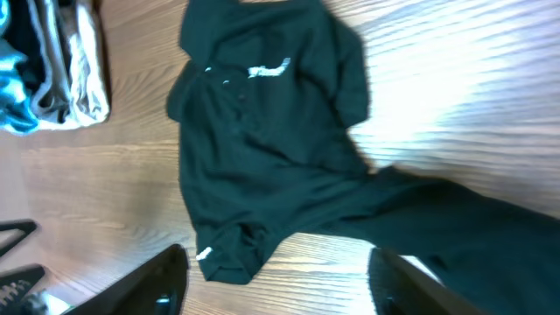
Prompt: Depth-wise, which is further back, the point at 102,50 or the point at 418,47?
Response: The point at 102,50.

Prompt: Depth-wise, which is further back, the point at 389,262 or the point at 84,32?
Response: The point at 84,32.

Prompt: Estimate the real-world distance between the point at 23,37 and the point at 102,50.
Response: 11 centimetres.

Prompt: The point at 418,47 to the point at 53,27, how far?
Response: 54 centimetres.

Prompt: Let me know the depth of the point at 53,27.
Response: 46 centimetres.

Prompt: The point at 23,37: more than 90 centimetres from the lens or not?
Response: No.

